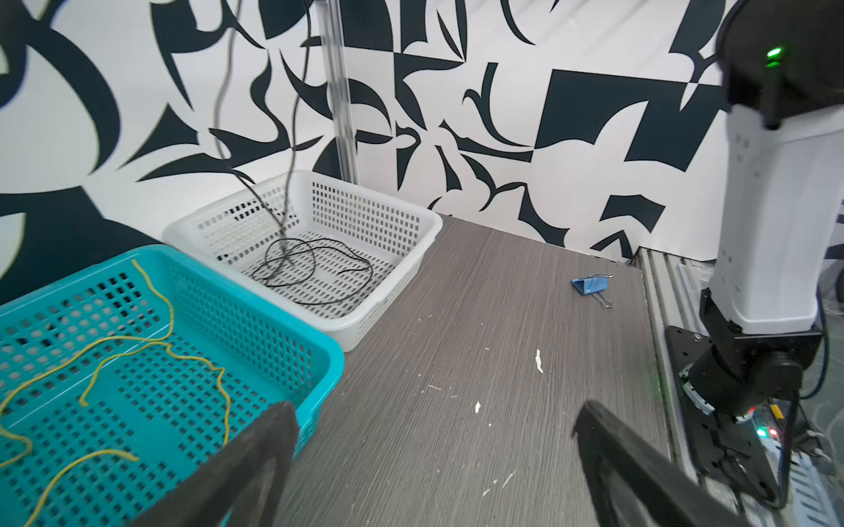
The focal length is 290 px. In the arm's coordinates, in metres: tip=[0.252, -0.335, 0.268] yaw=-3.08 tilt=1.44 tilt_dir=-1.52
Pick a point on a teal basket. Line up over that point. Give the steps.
Teal basket: pixel (154, 412)
Where the gripper would land: below the picture
Offset right in the picture ~ -0.302 m
Offset up in the picture ~ 0.127 m
Picture right, in the arm's axes = (cos(yaw), sin(yaw)) = (cos(-3.08), sin(-3.08)) = (-0.998, -0.062)
Picture up, in the arm's axes = (-sin(yaw), cos(yaw)) = (0.062, -0.998)
Move = offset right * picture right + offset up * picture up = -0.302 * (-0.998, -0.062) + 0.127 * (0.062, -0.998) = (0.309, -0.108) m
New position = tip + move = (0.252, -0.335) + (0.309, -0.108) = (0.561, -0.443) m
Length of the move = sqrt(0.309**2 + (-0.108)**2) = 0.327 m
Lined up before the move (within 0.02 m)? 0.327 >= 0.02, so no
